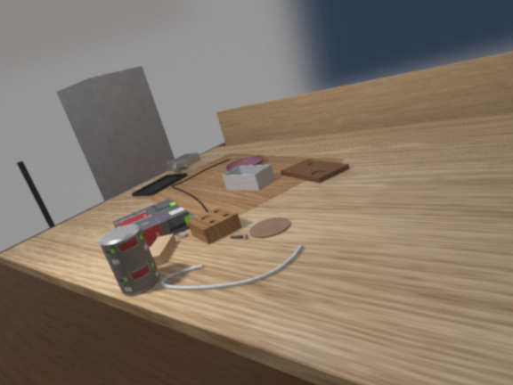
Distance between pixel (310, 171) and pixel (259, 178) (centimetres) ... 13.7 cm
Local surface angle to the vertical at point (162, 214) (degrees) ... 90°
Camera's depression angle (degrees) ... 18°
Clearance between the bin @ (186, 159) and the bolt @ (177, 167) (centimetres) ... 1.6 cm
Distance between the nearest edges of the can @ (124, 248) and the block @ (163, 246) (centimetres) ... 2.7 cm
